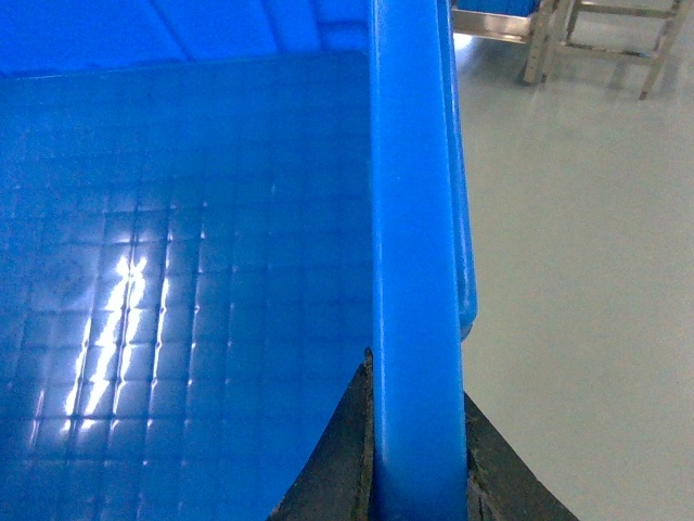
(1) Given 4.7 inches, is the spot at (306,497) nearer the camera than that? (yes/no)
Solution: Yes.
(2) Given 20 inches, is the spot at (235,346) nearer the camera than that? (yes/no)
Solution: Yes.
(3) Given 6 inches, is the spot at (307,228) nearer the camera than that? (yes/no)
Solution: No.
